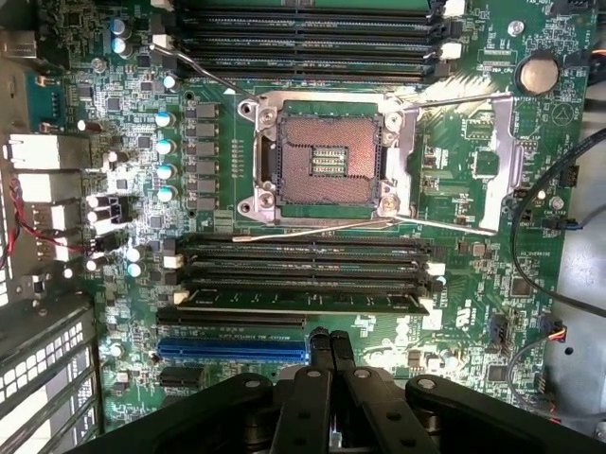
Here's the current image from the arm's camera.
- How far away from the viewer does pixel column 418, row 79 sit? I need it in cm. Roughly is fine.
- 20 cm
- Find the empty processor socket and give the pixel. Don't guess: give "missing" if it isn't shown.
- column 330, row 161
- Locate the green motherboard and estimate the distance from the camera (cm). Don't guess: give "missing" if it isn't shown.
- column 473, row 313, 23 cm
